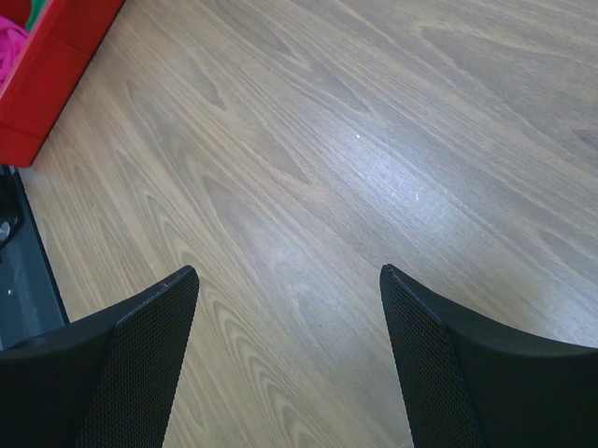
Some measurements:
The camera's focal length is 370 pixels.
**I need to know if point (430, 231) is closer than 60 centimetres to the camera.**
Yes

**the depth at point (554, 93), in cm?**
22.4

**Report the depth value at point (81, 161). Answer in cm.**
49.1

